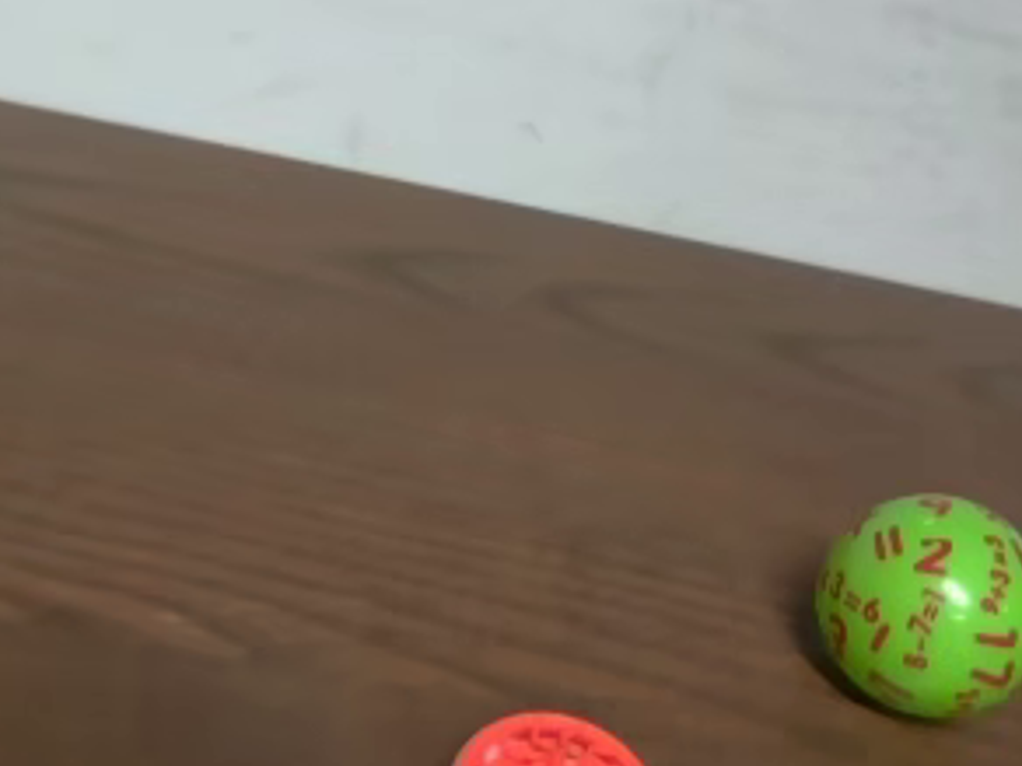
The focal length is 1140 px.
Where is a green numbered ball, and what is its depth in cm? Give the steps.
Position in the image: (936, 585)
Edge pixels: (932, 494), (932, 715)
Size in the image = 715 - 494 = 221 px
True size ~ 6.3 cm
Distance = focal length * true size / size in the image = 1140 * 6.3 / 221 = 32.5 cm
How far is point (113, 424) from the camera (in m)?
0.39
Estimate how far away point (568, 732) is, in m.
0.29
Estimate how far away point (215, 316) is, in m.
0.46
